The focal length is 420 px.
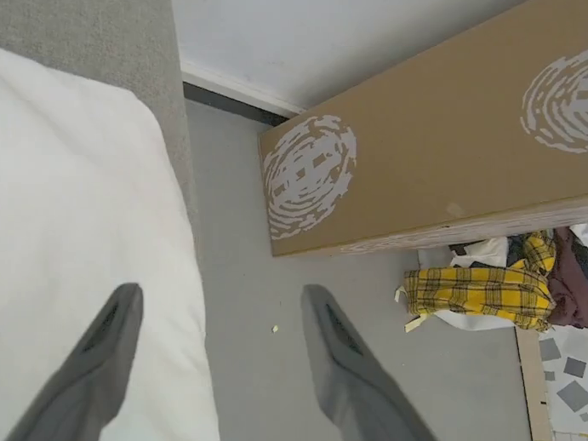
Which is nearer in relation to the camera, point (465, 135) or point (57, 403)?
point (57, 403)

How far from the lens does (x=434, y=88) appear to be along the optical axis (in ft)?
1.824

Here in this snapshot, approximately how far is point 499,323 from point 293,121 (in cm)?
71.7

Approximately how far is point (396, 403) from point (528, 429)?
160.7 cm

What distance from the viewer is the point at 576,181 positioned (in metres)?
0.442

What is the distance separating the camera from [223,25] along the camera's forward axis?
0.558 metres

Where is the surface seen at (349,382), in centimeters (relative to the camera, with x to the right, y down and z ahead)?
(1.0, 3.0, 7.9)

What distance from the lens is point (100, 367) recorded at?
0.076 meters

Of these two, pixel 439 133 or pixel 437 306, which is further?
pixel 437 306

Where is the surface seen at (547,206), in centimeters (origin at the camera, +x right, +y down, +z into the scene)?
(25.7, -1.4, 47.7)

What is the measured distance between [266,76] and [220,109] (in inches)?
4.34

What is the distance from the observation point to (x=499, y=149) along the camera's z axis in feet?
1.623

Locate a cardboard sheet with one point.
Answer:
[488, 123]

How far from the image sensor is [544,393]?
1380 millimetres

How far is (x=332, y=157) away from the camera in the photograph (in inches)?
27.21

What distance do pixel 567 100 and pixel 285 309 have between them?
50.3 centimetres

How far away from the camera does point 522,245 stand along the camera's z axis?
0.986 metres
